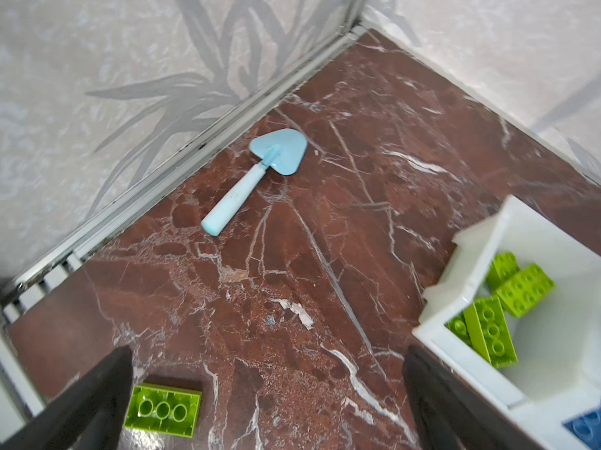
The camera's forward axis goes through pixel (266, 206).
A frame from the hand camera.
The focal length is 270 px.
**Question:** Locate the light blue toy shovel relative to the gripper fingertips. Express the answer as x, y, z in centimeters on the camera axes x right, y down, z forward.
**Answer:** 2.0, -12.9, 28.0

